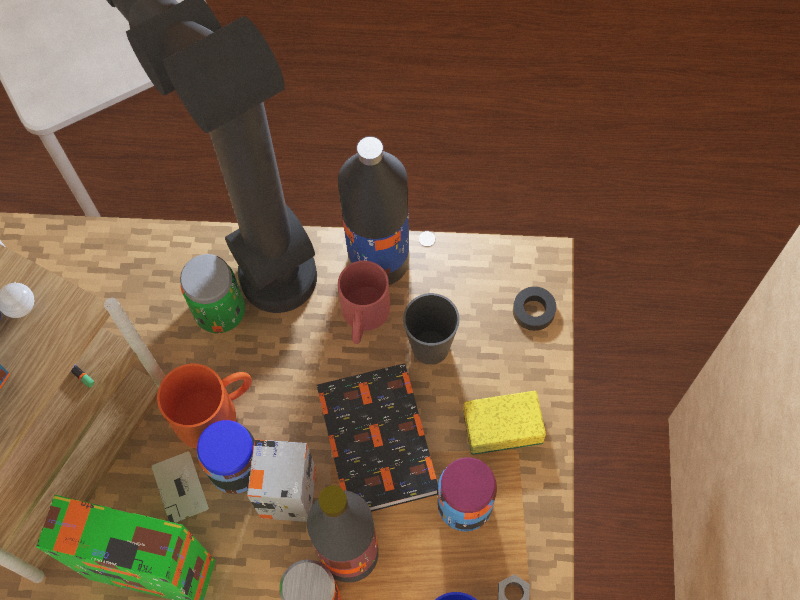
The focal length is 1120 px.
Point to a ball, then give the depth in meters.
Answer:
(16, 300), 1.248 meters

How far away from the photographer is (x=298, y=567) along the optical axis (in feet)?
4.375

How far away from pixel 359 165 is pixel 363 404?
1.112ft

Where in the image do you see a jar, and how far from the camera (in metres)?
(226, 455), 1.410 metres

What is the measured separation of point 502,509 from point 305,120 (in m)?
1.486

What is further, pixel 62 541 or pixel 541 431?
pixel 541 431

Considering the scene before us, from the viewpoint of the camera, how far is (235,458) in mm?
1408

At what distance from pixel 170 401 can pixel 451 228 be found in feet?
4.022

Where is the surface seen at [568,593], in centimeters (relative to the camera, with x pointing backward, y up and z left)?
(-143.5, -37.5, -21.5)

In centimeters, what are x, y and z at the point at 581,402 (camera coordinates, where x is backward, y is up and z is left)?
(-243.7, -22.2, -39.4)

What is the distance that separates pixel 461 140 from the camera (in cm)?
270.2

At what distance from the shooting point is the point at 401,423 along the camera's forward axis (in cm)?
150.0

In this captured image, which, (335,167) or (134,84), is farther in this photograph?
(335,167)

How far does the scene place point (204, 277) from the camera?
149.0cm

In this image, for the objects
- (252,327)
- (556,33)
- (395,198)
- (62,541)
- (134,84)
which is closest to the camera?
(62,541)

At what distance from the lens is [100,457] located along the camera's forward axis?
4.928ft

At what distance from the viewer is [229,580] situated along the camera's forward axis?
4.755 ft

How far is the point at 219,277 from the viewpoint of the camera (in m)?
1.489

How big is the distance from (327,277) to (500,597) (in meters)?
0.509
